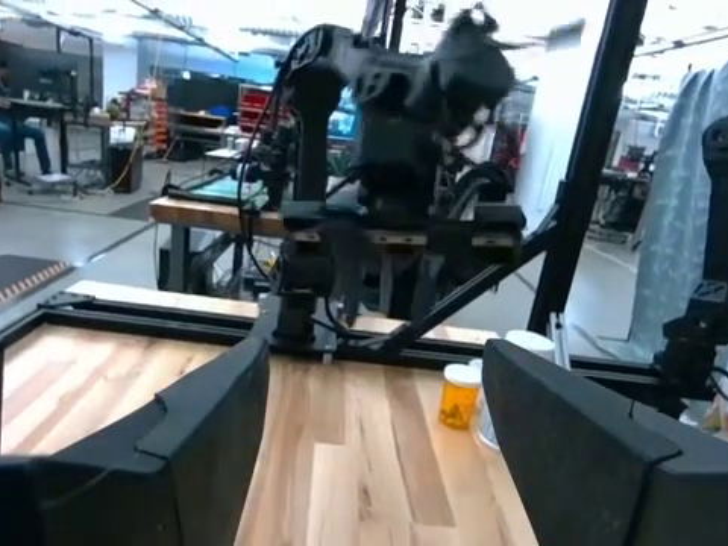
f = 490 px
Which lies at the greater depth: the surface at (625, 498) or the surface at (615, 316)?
surface at (615, 316)
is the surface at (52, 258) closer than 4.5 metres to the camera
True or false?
true
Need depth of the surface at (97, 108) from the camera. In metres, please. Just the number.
4.74
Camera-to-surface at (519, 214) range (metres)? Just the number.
0.37
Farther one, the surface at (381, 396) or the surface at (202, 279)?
surface at (202, 279)
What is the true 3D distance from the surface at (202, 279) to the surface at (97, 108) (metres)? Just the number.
3.73
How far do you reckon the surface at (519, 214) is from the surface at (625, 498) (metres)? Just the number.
0.33
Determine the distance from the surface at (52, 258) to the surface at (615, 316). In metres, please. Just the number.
3.87
